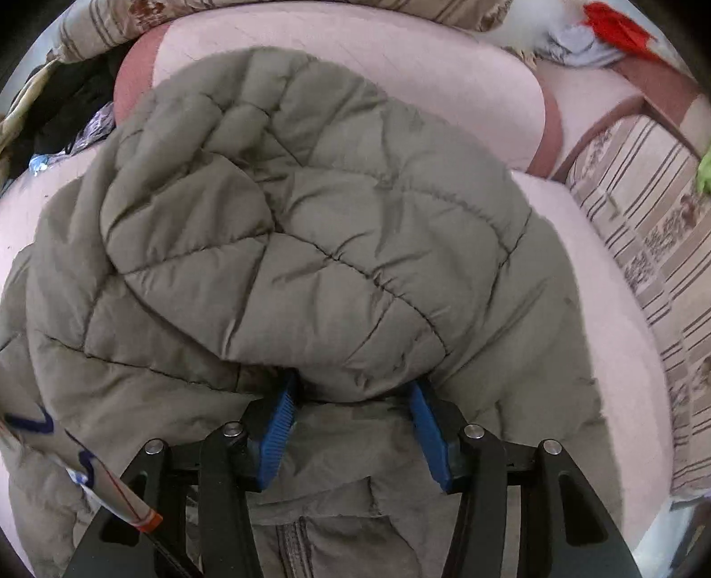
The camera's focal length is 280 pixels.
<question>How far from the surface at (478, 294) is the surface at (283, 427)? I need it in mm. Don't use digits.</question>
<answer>eighty-nine millimetres</answer>
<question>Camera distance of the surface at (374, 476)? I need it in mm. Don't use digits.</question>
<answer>ninety millimetres</answer>
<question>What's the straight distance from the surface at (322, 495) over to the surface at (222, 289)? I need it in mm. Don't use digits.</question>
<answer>eighty-six millimetres</answer>
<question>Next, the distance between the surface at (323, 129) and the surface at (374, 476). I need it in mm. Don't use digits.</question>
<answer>one hundred sixty-one millimetres</answer>
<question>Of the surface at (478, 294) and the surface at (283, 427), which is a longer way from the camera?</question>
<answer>the surface at (478, 294)</answer>
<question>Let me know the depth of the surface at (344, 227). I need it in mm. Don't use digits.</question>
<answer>one hundred three millimetres</answer>
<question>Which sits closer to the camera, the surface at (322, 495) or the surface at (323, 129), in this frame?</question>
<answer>the surface at (322, 495)</answer>
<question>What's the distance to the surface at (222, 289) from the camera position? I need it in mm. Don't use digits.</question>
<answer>eighty-seven millimetres</answer>
